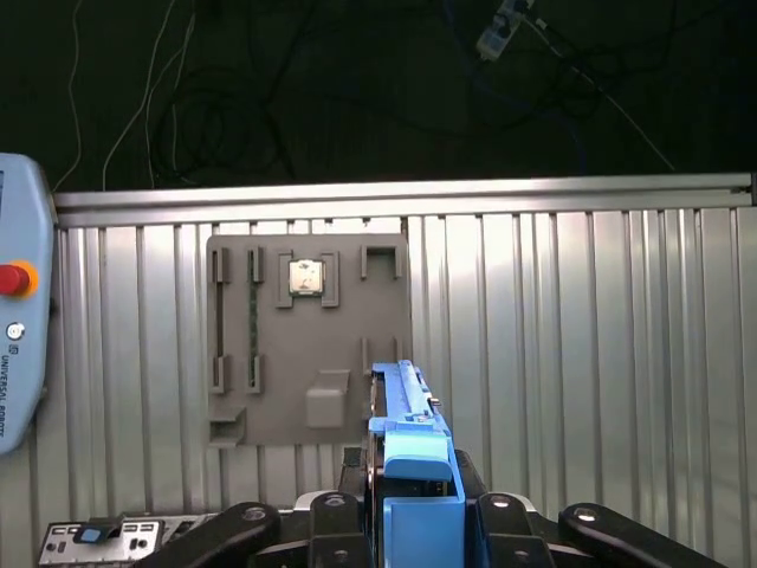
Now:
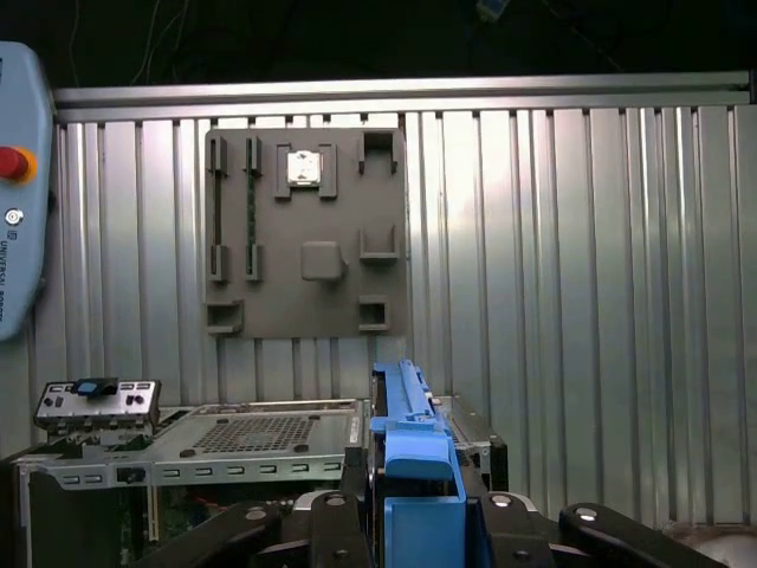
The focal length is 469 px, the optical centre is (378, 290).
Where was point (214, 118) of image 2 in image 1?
[216, 223]
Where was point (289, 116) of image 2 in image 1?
[290, 220]
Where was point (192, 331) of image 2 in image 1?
[194, 437]
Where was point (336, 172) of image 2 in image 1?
[338, 280]
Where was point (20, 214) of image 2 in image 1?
[22, 328]
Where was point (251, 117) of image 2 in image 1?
[252, 221]
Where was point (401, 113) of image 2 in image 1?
[404, 216]
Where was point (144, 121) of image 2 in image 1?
[146, 226]
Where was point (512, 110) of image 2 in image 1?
[515, 213]
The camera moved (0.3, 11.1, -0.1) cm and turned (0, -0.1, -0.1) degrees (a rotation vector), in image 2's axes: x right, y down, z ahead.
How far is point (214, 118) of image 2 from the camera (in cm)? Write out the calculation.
In image 1: (216, 223)
Lens distortion: small
Without the rotation = (216, 223) rotated by (0, 0.1, 0.1) degrees = (217, 223)
Parallax in y = 223 - 118 = 105 px
Pixels from centre = 223 - 290 = -67 px
Depth = (focal length * move down - pixels from centre * move ahead) / parallax = (469 * 11.1 - (-67) * (-0.1)) / 105 = (5205.9 - 6.7) / 105 = 5199.2 / 105 = 49.5 cm
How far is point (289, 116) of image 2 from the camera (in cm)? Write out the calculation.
In image 1: (290, 220)
Lens distortion: small
Without the rotation = (290, 220) rotated by (0, 0.1, 0.1) degrees = (291, 220)
Parallax in y = 220 - 116 = 104 px
Pixels from centre = 220 - 290 = -70 px
Depth = (focal length * move down - pixels from centre * move ahead) / parallax = (469 * 11.1 - (-70) * (-0.1)) / 104 = (5205.9 - 7) / 104 = 5198.9 / 104 = 50.0 cm
